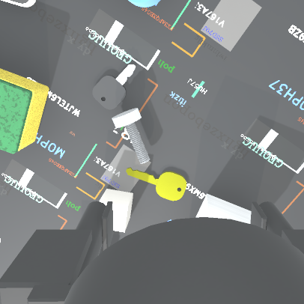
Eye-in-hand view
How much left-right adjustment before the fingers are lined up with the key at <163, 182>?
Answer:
8 mm left
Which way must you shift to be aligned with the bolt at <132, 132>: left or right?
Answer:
Left
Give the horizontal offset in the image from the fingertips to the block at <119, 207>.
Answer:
47 mm left
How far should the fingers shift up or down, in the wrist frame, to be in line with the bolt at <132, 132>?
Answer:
10 mm up
